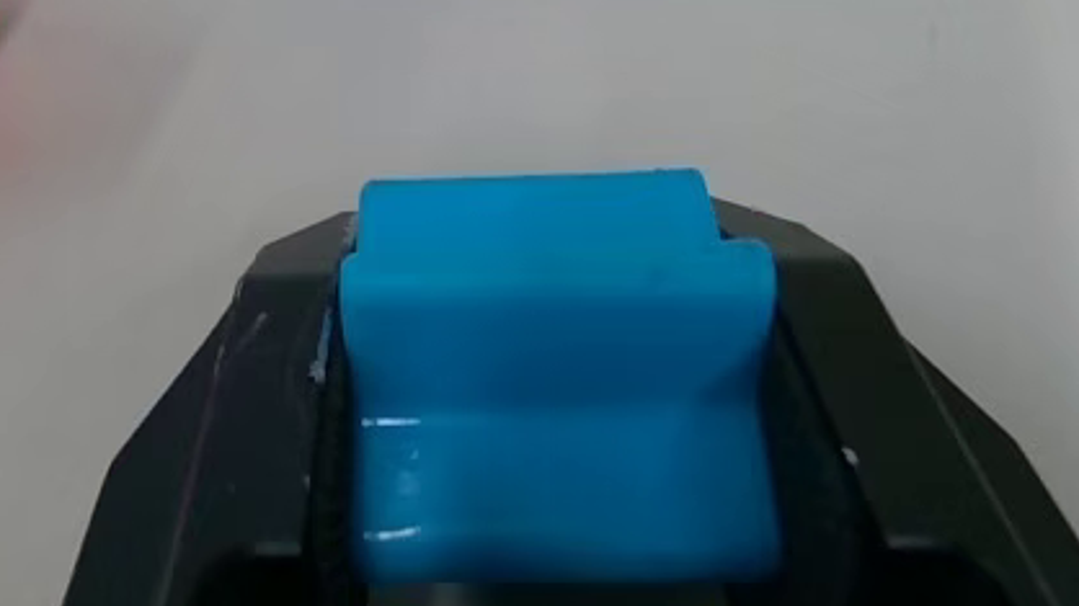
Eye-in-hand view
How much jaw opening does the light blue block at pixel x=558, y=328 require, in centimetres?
approximately 2.8 centimetres
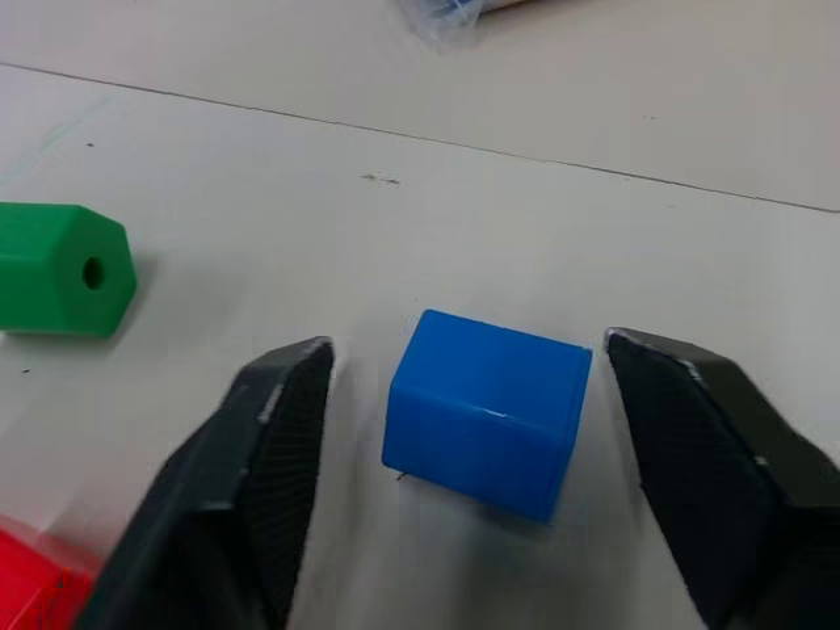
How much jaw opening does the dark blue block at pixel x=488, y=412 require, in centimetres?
approximately 3.0 centimetres
